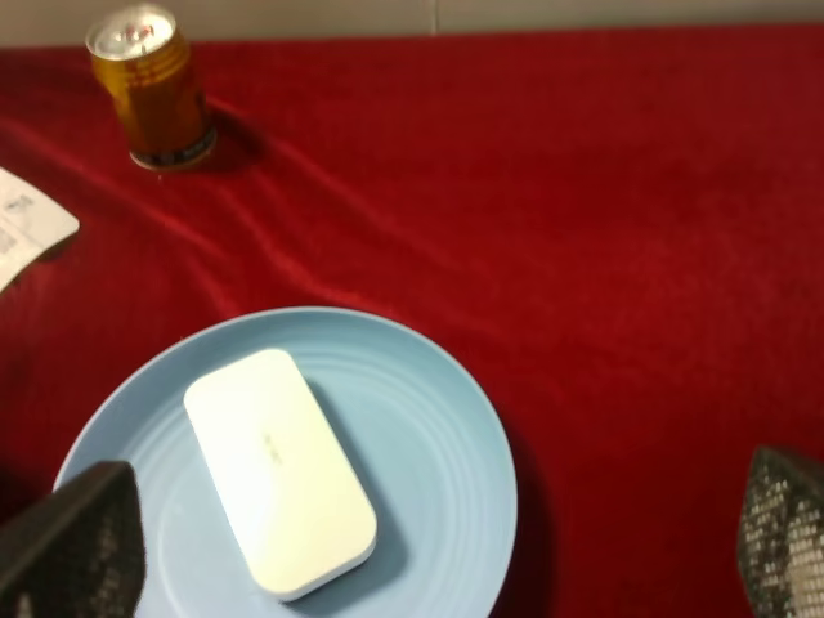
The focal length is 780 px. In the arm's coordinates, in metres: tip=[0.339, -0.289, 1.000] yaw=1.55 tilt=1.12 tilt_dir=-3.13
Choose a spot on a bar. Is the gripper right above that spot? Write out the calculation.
Bar: at (280, 469)
Going straight down, the gripper lands: below the image
Error right in the image ≈ -0.071 m
Error up in the image ≈ 0.138 m
Image right, in the arm's axes = (cos(yaw), sin(yaw)) = (cos(1.55), sin(1.55)) = (0.021, 1.000)
Image up, in the arm's axes = (-sin(yaw), cos(yaw)) = (-1.000, 0.021)
Move = error right × image right + error up × image up = -0.071 × (0.021, 1.000) + 0.138 × (-1.000, 0.021) = (-0.139, -0.068) m
Goal = tip + move = (0.339, -0.289) + (-0.139, -0.068) = (0.200, -0.357) m
Length of the move = √((-0.139)² + (-0.068)²) = 0.155 m
Lined up (within 0.02 m)? 0.155 ≥ 0.02, so no
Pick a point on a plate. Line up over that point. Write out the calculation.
Plate: at (451, 425)
Going straight down, the gripper lands: below the image
Error right in the image ≈ 0.014 m
Error up in the image ≈ 0.166 m
Image right, in the arm's axes = (cos(yaw), sin(yaw)) = (cos(1.55), sin(1.55)) = (0.021, 1.000)
Image up, in the arm's axes = (-sin(yaw), cos(yaw)) = (-1.000, 0.021)
Move = error right × image right + error up × image up = 0.014 × (0.021, 1.000) + 0.166 × (-1.000, 0.021) = (-0.166, 0.017) m
Goal = tip + move = (0.339, -0.289) + (-0.166, 0.017) = (0.173, -0.272) m
Length of the move = √((-0.166)² + 0.017²) = 0.167 m
Lined up already (within 0.02 m)? 0.167 ≥ 0.02, so no
